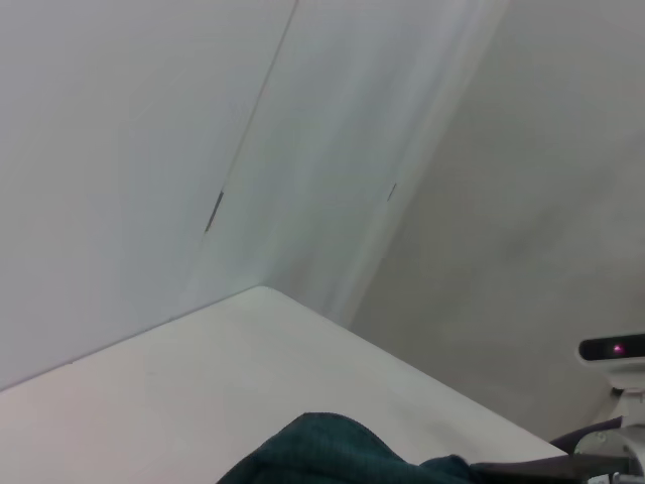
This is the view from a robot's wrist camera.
* **range to the point at (518,45):** 151.1 cm
* **depth difference (the point at (548,158) farther than the point at (166,358)):** 96.1 cm
* **greater camera distance (the point at (578,133), the point at (93,188)):** the point at (578,133)
* **the point at (518,45) / the point at (578,133) distance:** 25.9 cm
